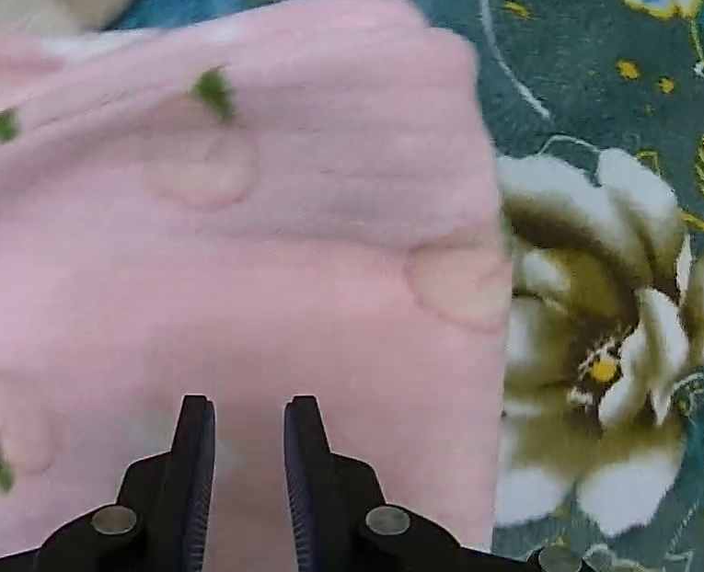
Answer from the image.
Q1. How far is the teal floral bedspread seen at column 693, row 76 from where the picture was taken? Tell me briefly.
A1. Around 22.0 centimetres.

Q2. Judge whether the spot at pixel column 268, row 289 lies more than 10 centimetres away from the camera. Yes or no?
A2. yes

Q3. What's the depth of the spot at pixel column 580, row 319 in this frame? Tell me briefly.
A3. 22.4 centimetres from the camera.

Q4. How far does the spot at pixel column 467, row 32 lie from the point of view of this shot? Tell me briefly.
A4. The spot at pixel column 467, row 32 sits about 22.2 centimetres away.

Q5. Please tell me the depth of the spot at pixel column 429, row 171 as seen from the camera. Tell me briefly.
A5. Approximately 16.5 centimetres.

